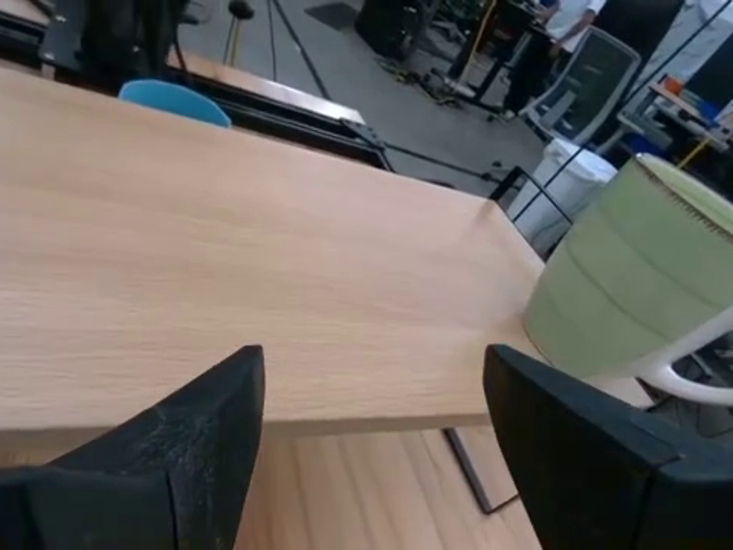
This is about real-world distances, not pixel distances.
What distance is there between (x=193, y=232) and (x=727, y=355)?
3185 millimetres

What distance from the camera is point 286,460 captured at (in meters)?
0.322

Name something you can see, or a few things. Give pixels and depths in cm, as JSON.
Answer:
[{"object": "green mug", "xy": [657, 291], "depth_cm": 23.3}]

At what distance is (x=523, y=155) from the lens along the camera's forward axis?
3.855 m

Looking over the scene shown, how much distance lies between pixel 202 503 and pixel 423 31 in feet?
13.386

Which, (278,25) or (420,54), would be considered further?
(420,54)

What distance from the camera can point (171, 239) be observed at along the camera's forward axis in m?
0.209

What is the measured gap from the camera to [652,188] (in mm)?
231

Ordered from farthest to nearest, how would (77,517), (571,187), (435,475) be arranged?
(571,187)
(435,475)
(77,517)

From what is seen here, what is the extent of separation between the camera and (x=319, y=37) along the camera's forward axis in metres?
3.618

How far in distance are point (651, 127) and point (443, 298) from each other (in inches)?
118.88

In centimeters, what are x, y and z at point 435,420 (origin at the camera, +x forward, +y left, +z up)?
(21.5, -3.0, -6.3)

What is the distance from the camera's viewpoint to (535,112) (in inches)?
119.25

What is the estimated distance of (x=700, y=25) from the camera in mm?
3642

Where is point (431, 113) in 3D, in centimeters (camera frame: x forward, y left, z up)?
(354.9, -45.5, 114.5)

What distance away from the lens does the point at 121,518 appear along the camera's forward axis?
4.6 centimetres

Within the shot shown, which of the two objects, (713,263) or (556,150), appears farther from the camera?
(556,150)

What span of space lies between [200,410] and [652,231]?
22.3 centimetres
